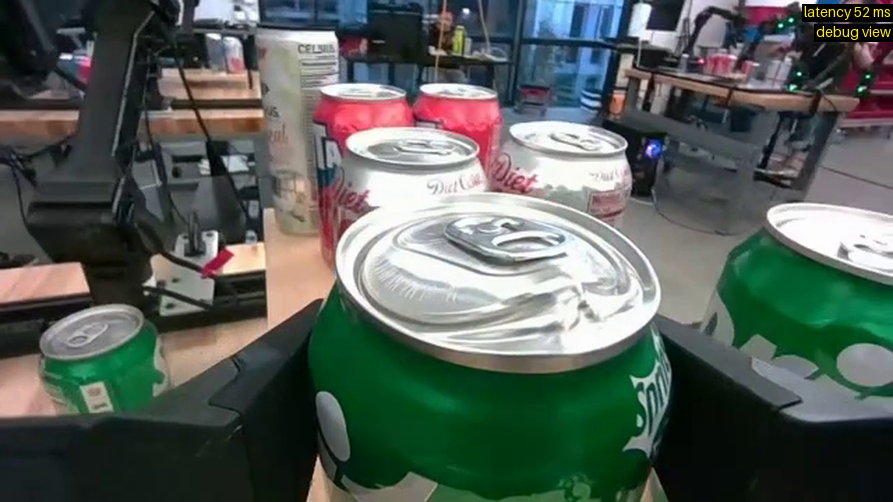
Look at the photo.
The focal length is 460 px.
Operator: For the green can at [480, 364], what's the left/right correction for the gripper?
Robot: Left 6 mm.
